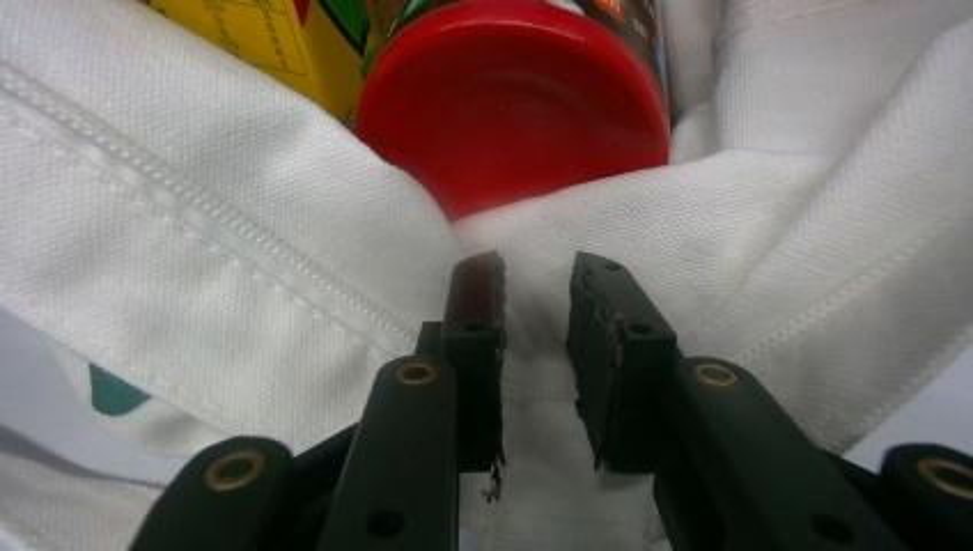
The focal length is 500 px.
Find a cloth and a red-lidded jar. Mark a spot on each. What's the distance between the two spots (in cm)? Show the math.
Cloth: at (228, 255), depth ≈ 9.6 cm
Red-lidded jar: at (512, 109), depth ≈ 9.7 cm
Difference in the image plane ≈ 6.2 cm
Depth difference = 9.7 − 9.6 = 0.1 cm
Straight-line distance = √(difference in the image plane² + depth difference²) = √(6.2² + 0.1²) = 6.2 cm
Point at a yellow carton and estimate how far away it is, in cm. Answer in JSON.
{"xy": [299, 40], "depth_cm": 10.3}
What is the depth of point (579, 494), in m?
0.101
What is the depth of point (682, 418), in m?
0.064
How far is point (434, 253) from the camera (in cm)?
11.0
